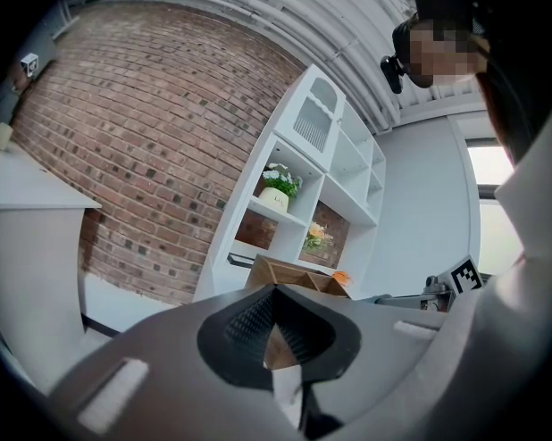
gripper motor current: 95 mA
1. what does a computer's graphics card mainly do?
it mainly works out the images that get shown on the screen.
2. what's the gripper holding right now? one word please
nothing
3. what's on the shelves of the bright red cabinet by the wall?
the cabinet is actually white, and it has potted flowers on its shelves.
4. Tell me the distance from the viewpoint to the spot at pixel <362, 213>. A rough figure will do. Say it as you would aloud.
eight hundred thirty-one millimetres
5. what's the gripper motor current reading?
the gripper motor current is 95 mA.
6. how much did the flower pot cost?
can't tell from a photo
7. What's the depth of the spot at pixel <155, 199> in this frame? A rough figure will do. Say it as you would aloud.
five hundred three millimetres
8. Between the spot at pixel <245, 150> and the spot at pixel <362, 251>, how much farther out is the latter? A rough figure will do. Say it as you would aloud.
two hundred forty-three millimetres
